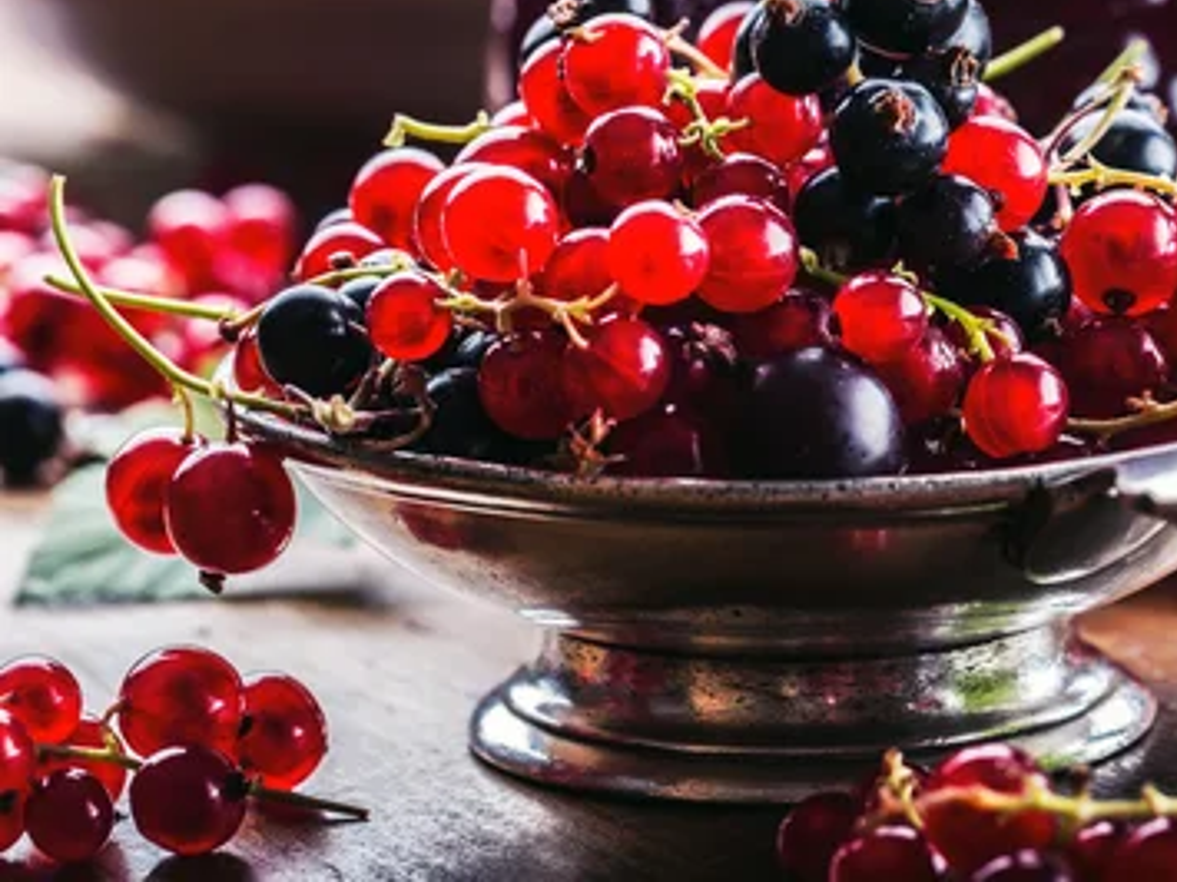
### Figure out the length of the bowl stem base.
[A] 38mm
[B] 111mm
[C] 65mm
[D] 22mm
C

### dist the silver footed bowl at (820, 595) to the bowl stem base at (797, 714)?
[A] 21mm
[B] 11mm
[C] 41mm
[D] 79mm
A

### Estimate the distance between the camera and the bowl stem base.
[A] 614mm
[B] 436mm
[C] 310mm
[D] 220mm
B

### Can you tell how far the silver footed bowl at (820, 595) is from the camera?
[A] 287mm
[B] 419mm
B

